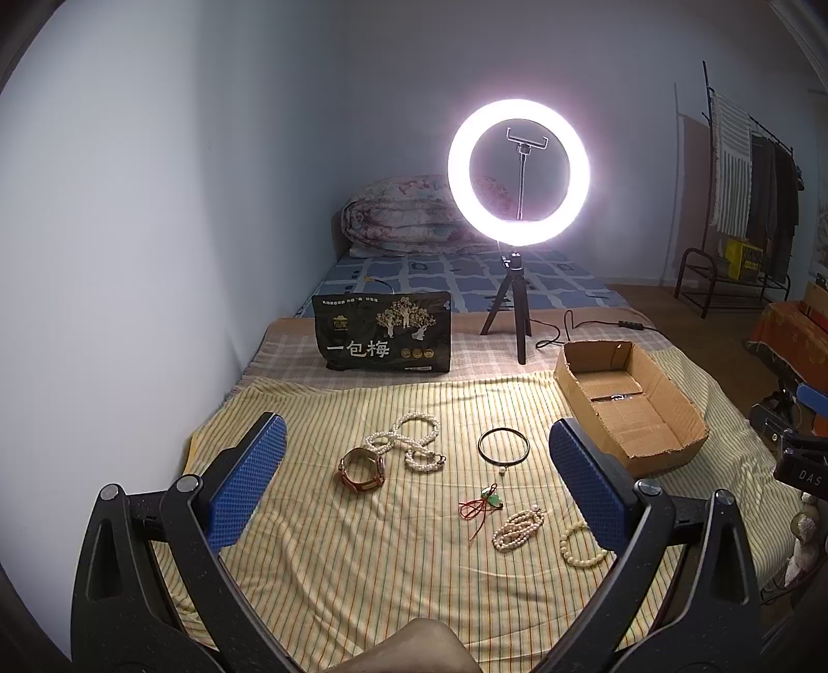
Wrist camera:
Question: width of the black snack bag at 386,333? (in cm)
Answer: 13.7 cm

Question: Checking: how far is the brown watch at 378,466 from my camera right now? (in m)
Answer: 0.360 m

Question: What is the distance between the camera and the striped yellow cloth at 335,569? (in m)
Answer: 0.251 m

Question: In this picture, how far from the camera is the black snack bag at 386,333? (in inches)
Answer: 21.3 in

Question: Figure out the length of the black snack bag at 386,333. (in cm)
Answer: 23.5 cm

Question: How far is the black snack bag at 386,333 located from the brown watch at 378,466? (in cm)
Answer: 24.2 cm

